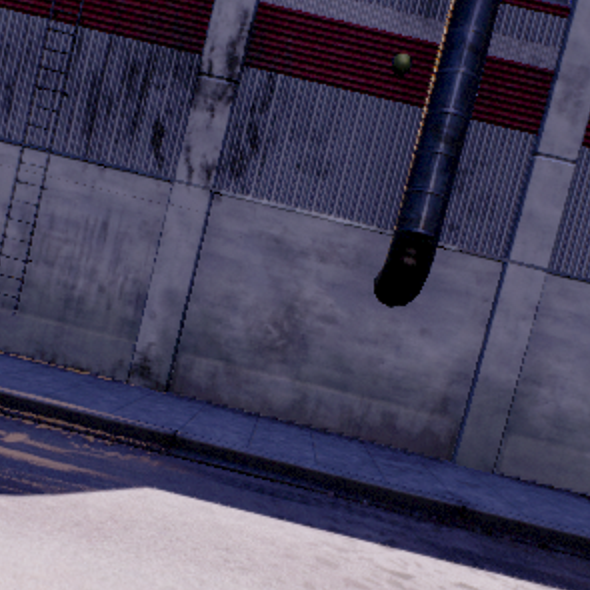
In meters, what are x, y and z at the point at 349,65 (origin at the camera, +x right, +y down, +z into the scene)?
(1.22, -5.23, 15.65)

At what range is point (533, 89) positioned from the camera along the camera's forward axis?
51.4ft

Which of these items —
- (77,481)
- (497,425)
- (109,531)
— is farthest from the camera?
(497,425)

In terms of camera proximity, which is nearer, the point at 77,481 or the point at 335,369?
the point at 77,481

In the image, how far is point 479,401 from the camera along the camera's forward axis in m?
15.0

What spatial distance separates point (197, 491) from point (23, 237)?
9513mm

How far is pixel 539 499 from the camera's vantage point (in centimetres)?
1301

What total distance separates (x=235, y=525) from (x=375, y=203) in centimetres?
971

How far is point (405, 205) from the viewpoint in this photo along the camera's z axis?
45.3 ft

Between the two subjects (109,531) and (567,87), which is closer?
(109,531)

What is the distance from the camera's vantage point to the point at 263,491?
937cm

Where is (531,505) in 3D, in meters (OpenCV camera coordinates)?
(4.53, 4.10, 12.12)

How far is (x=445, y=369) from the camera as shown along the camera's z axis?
602 inches

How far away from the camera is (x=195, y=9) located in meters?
15.7

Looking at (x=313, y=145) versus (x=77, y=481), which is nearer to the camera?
(x=77, y=481)

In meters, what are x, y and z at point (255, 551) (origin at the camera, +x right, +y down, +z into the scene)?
(-0.45, 2.86, 6.80)

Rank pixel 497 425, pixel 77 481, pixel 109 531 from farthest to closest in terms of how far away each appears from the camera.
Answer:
pixel 497 425 → pixel 77 481 → pixel 109 531

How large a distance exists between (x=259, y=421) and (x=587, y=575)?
730 centimetres

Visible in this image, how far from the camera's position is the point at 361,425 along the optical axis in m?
15.2

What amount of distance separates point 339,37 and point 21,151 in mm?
7878

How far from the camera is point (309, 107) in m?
15.6

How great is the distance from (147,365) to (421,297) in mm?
6706

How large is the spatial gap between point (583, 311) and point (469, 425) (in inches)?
149
